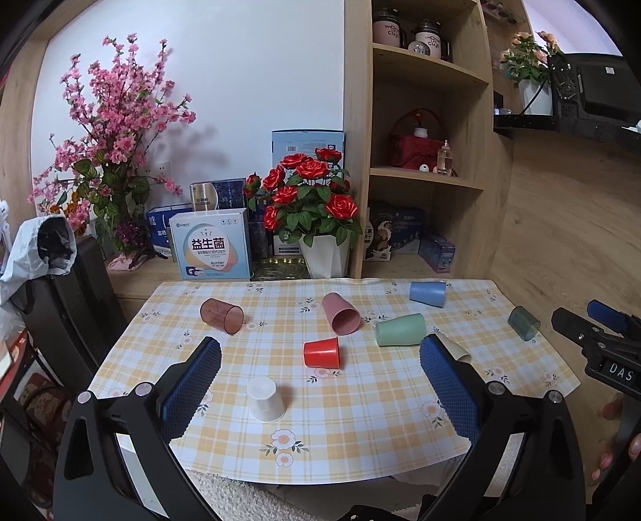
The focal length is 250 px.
By my estimate, the checked tablecloth at (360, 421) is 35.7 cm from the camera.
distance from the point at (396, 242) to the white cup at (265, 399) is roughly 86.0 cm
The difference in camera distance, the white cup at (265, 399) minus the point at (196, 370), is 24.6 cm.
The point at (463, 390) and the point at (424, 162) differ in depth, and the closer of them is the point at (463, 390).
The distance between the camera and the point at (396, 242) comes out to 102.0 cm.
The point at (448, 128) sits 78.8 cm from the camera.
The point at (507, 120) is at a depth of 48.7 cm.
From the lens, the point at (460, 383) is about 7.4 cm away.
